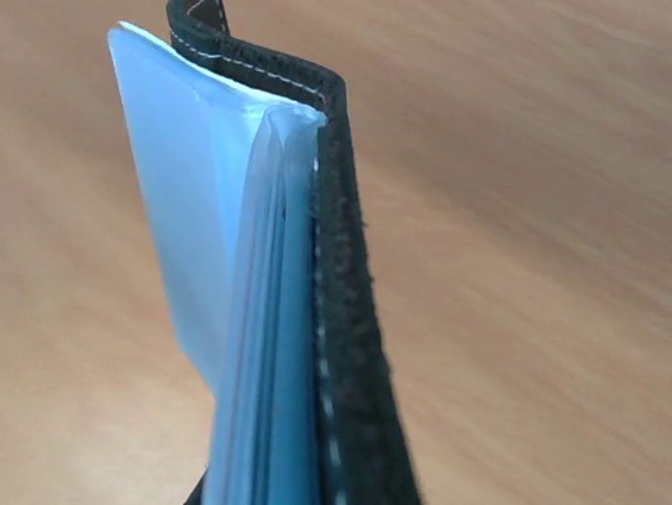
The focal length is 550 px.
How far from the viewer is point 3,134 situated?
0.421 m

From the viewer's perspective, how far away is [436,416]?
1.121ft

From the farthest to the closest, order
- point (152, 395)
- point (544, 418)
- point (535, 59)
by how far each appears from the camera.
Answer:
point (535, 59) → point (152, 395) → point (544, 418)

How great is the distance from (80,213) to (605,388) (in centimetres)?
37.3

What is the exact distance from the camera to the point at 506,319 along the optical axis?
35.1cm

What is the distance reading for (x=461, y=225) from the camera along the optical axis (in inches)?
14.48

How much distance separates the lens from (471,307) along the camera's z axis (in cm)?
35.5

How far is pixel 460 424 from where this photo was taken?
1.113 feet

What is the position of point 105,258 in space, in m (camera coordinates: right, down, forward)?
(-0.168, 0.004, 0.388)

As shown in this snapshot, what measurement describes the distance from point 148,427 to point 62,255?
144mm

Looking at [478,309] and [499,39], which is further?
[499,39]

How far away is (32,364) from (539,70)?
410 millimetres

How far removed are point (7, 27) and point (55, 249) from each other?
0.210 meters

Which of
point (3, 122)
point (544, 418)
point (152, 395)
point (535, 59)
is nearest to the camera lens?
point (544, 418)

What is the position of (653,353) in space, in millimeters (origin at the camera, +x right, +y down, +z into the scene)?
(187, 60, 339)

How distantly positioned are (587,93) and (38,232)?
40.3 cm

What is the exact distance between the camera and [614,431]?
33.1cm

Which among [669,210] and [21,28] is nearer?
[669,210]

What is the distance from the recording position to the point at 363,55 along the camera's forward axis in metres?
0.404

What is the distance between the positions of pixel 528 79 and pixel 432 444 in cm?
25.0

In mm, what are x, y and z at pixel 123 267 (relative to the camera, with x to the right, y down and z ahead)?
(-153, 11, 384)

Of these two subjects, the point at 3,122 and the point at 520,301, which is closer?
the point at 520,301

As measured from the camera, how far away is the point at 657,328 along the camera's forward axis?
342mm
